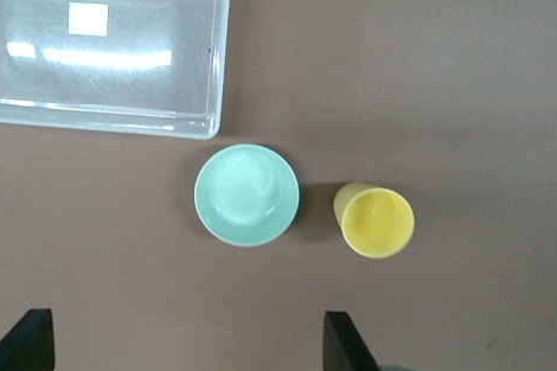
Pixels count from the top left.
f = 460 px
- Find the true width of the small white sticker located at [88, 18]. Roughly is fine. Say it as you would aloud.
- Four centimetres
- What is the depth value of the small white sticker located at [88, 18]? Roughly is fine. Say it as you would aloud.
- Fifty-four centimetres
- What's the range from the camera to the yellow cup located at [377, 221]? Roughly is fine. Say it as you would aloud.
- Fifty-four centimetres
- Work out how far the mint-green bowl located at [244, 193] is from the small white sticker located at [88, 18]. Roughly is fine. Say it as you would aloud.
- Twenty-eight centimetres
